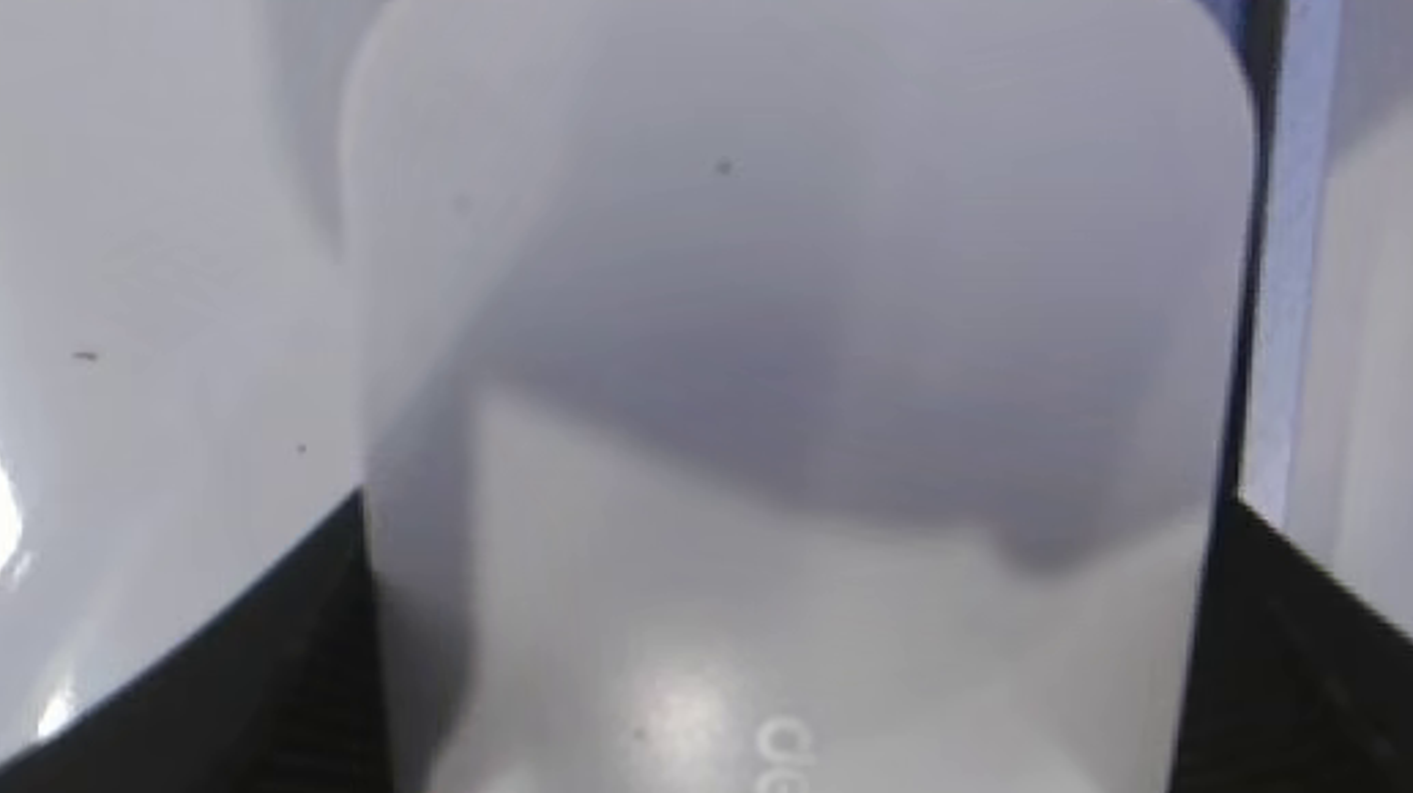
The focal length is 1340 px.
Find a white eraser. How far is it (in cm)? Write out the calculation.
Pixel: (788, 419)
Opposite edges: (367, 440), (1220, 440)
Size in the image = 1220 − 367 = 853 px
True size ≈ 6.2 cm
Distance = focal length × true size / size in the image = 1340 × 6.2 / 853 = 9.7 cm
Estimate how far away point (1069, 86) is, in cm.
9.1
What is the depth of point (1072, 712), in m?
0.10
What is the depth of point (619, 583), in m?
0.10
